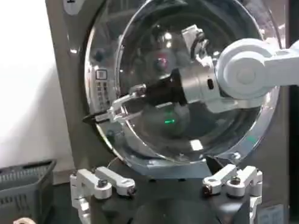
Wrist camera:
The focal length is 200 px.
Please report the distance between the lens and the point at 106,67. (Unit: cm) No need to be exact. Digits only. 45
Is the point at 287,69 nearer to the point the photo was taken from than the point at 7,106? yes
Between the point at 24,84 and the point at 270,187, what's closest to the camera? point at 270,187
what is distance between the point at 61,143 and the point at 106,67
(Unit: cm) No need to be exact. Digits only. 100
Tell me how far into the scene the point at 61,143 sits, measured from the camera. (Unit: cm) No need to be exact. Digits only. 128
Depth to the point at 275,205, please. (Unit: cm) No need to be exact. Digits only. 79
